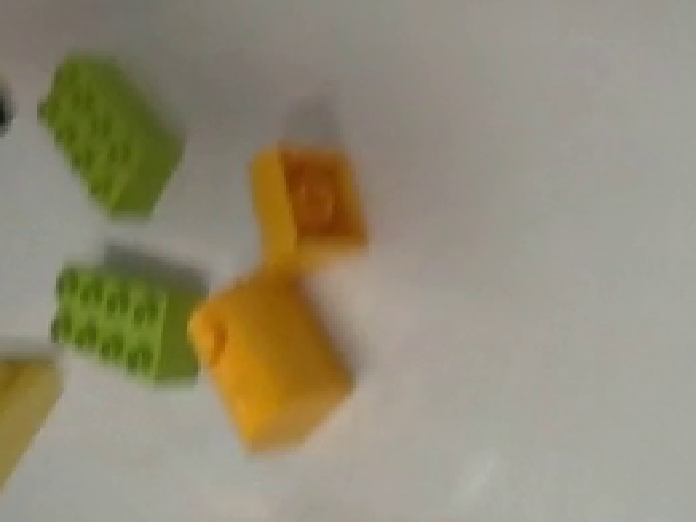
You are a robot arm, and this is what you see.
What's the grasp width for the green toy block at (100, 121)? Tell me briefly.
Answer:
Close to 35 millimetres.
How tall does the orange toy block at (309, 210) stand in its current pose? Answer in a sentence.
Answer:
I'd say 30 millimetres.
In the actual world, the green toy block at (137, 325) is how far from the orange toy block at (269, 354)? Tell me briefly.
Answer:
65 millimetres
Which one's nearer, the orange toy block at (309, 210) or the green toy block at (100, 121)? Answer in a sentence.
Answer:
It's the orange toy block.
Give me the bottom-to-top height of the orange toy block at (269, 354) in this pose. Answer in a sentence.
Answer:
I'd say 33 millimetres.
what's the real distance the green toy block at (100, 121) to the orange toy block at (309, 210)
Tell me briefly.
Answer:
Around 108 millimetres, point to point.
